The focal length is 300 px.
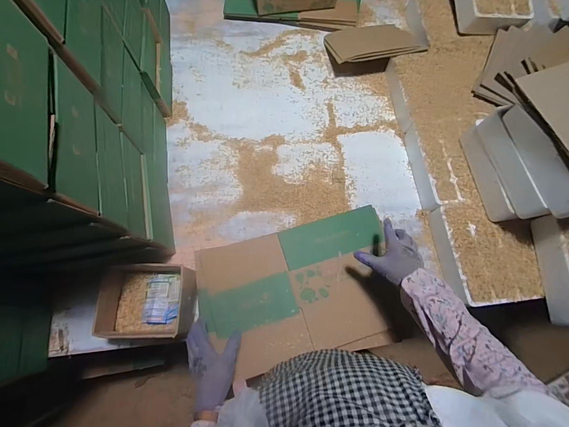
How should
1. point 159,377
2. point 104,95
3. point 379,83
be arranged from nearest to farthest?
point 104,95
point 379,83
point 159,377

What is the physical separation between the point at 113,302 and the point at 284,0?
956 mm

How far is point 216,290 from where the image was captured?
2.213 feet

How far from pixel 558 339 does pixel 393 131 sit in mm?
1378

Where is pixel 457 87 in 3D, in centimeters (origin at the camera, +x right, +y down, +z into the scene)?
(48.9, -35.7, 85.0)

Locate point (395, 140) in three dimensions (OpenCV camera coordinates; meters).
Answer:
(0.320, -0.212, 0.872)

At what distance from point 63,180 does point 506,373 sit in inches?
23.04

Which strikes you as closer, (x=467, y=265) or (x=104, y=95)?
(x=104, y=95)

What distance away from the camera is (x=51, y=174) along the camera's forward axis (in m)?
0.321

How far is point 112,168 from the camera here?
1.542ft

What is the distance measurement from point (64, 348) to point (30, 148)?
1.893 ft

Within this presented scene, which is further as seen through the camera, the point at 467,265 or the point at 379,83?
the point at 379,83

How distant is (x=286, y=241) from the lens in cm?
69.1

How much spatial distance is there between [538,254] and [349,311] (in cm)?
46.2

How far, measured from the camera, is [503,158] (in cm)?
66.2

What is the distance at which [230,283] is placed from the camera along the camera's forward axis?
2.228 ft

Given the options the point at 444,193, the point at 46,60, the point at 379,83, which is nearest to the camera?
the point at 46,60

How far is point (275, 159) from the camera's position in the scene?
83.0cm

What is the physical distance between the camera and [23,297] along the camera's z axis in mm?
568

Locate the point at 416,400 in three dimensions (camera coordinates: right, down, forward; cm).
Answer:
(12.6, 17.8, 28.7)

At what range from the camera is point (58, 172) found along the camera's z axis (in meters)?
0.336

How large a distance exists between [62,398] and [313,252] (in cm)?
120.3

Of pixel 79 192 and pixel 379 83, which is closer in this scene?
pixel 79 192
